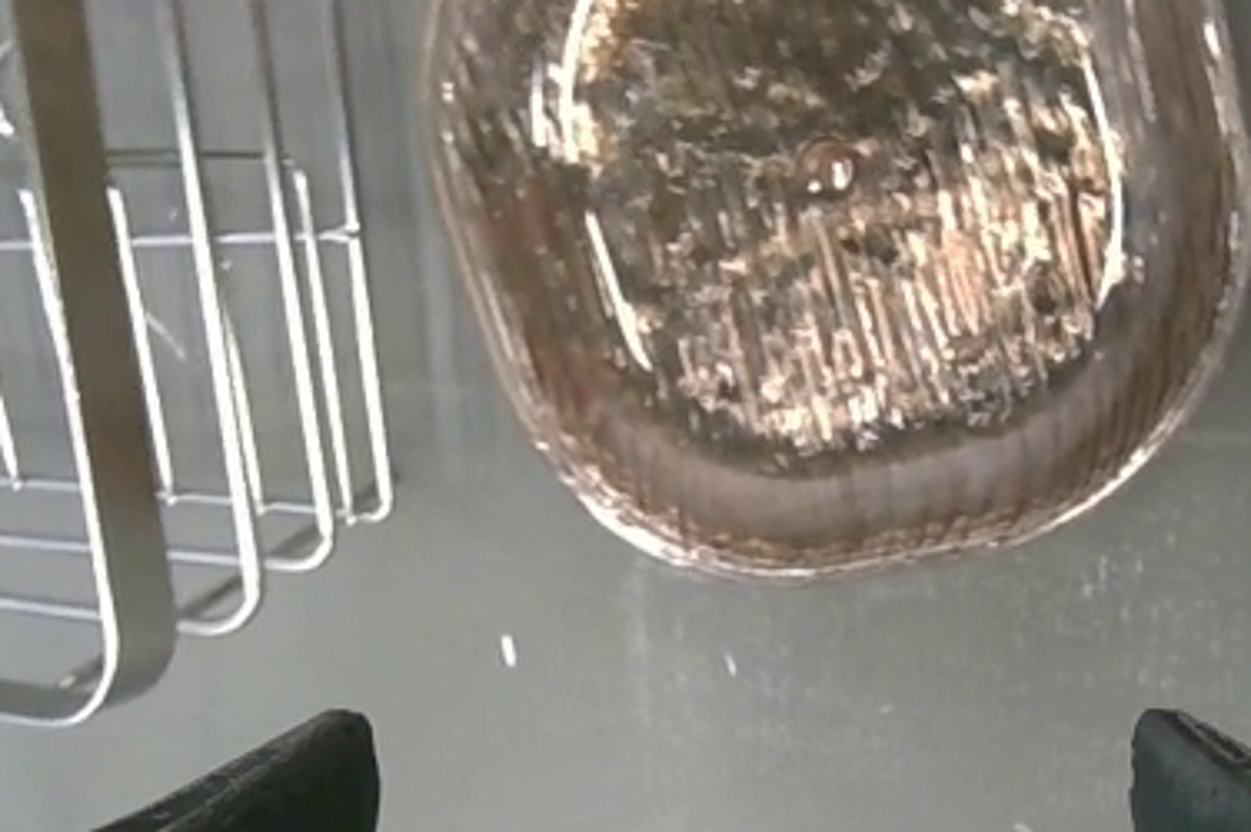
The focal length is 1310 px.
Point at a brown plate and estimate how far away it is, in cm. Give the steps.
Location: (840, 158)
Endpoints: (445, 210), (1233, 82)
Size in pixels = √((1233 - 445)² + (210 - 82)²) = 798 px
Real size ≈ 14.4 cm
Distance = focal length · real size / size in pixels = 1310 · 14.4 / 798 = 23.6 cm
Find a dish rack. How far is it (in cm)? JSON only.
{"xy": [124, 58], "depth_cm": 32.6}
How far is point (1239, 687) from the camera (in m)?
0.254
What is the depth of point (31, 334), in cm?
36.3
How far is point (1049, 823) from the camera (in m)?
0.278
